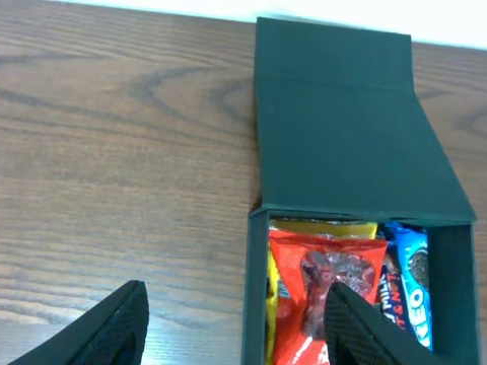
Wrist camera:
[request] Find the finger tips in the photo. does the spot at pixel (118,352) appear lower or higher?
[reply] lower
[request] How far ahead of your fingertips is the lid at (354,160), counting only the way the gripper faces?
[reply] 23.0 centimeters
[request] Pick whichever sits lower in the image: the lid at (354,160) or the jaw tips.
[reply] the jaw tips
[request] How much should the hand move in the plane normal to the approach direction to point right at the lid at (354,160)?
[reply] right: 11.8 centimeters, down: 5.0 centimeters
